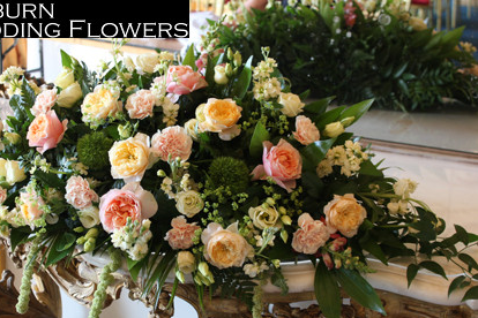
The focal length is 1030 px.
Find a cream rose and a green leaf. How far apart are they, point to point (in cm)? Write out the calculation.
Cream rose: pixel (225, 245), depth: about 150.6 cm
Green leaf: pixel (328, 294), depth: about 155.4 cm
Difference across the image: about 17.4 cm
Depth difference = 155.4 - 150.6 = 4.8 cm
Straight-line distance = sqrt(difference across the image^2 + depth difference^2) = sqrt(17.4^2 + 4.8^2) = 18.0 cm
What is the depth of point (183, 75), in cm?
161.6
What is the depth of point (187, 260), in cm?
152.6
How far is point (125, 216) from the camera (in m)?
1.514
